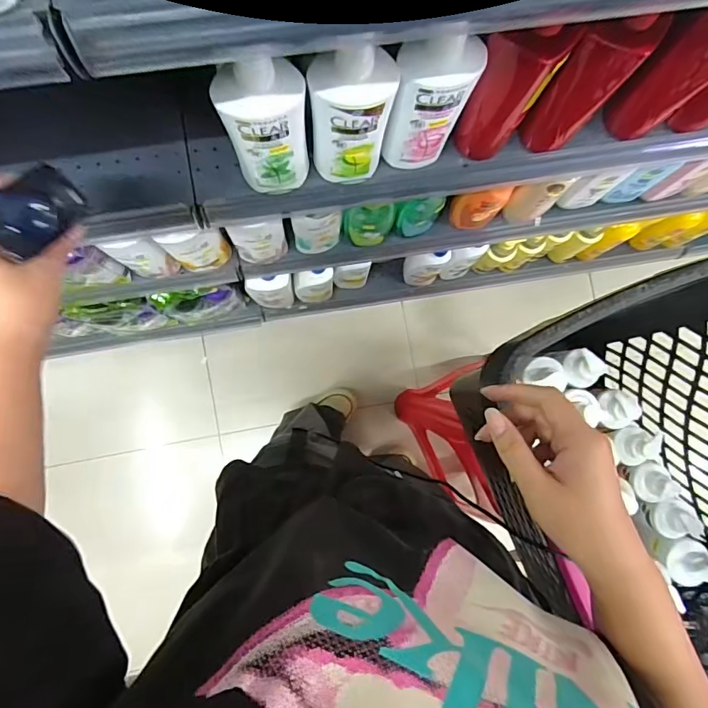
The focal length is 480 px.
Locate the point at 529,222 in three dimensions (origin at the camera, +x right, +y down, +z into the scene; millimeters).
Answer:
(361, -272, 979)

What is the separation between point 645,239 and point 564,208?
1.379 ft

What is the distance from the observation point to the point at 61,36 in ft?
0.986

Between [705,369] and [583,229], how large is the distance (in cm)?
51.4

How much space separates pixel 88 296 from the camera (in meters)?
0.962

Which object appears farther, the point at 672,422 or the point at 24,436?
the point at 672,422

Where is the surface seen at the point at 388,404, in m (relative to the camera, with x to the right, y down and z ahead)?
(0.105, 0.152, 1.445)

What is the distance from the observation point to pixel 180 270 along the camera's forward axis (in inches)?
37.10

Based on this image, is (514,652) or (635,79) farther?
(635,79)

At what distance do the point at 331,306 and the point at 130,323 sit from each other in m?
0.501

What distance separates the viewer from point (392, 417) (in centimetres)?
142.6

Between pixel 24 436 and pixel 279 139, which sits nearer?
pixel 24 436

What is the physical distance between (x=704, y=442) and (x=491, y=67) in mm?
633

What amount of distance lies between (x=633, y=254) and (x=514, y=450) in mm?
1208

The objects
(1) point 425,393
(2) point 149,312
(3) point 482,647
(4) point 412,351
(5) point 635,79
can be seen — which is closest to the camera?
(3) point 482,647

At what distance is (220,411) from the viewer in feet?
4.502

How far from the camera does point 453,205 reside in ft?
2.995

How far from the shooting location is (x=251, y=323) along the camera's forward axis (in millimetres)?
1294

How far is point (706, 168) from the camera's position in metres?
0.863

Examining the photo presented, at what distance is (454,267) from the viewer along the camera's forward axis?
1.175 m

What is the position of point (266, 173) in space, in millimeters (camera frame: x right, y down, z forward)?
(-103, -213, 560)

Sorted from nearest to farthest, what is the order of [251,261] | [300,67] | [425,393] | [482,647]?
[482,647] < [300,67] < [251,261] < [425,393]

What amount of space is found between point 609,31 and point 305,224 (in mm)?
489
